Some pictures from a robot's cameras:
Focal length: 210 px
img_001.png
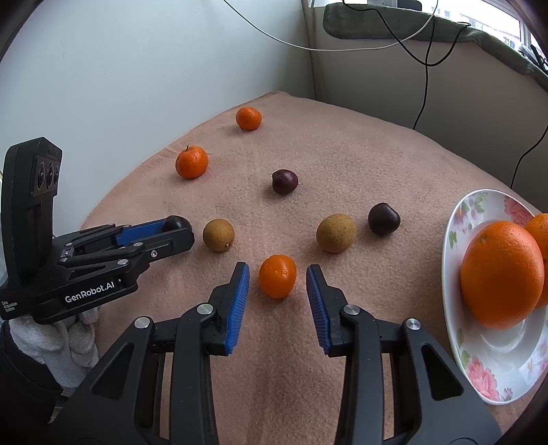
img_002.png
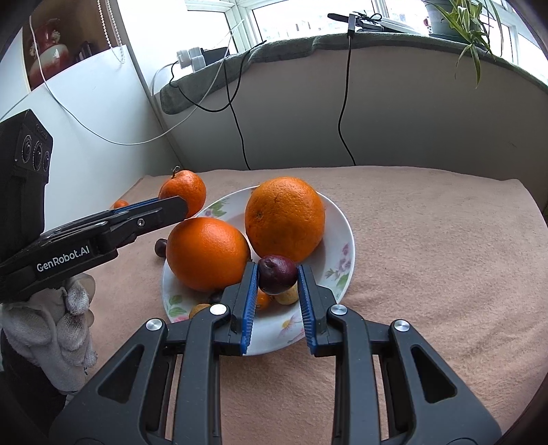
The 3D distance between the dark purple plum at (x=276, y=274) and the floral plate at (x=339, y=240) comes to 7.5 centimetres.
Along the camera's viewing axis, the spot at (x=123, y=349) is 4.8 centimetres out.
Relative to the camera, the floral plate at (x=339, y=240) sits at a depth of 16.5 centimetres.
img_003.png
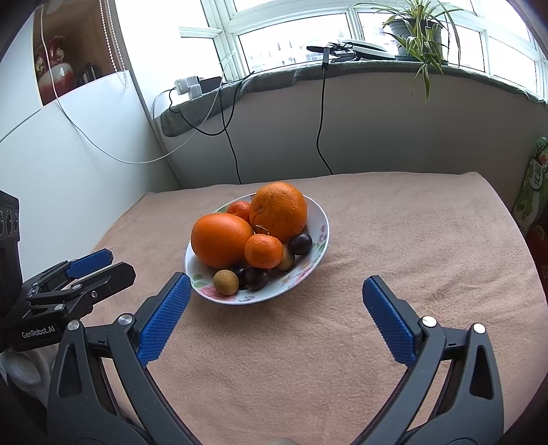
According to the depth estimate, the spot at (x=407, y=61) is 28.3 centimetres from the camera.
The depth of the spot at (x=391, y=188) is 28.9 centimetres.
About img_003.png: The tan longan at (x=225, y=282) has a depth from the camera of 18.9 centimetres.
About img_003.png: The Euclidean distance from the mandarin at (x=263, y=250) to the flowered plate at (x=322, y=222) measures 8.1 centimetres.
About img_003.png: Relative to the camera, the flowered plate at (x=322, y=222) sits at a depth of 23.4 centimetres.
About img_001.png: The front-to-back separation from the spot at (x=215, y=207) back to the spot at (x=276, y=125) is 8.3 centimetres.
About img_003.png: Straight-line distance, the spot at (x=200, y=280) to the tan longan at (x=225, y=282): 4.9 centimetres.
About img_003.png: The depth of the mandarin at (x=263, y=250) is 19.1 centimetres.
